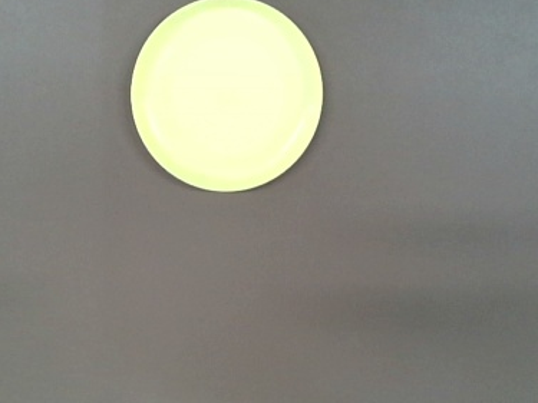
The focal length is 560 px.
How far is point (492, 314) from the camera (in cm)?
59.5
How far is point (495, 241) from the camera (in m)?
0.577
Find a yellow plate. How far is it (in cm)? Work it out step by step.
Pixel: (225, 76)
Edges: (158, 162), (295, 25)
Apparent span = √((295 - 158)² + (162 - 25)²) = 194 px
Real span ≈ 18.5 cm
Depth = focal length × real span / apparent span = 560 × 18.5 / 194 = 53.4 cm
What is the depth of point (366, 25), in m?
0.532
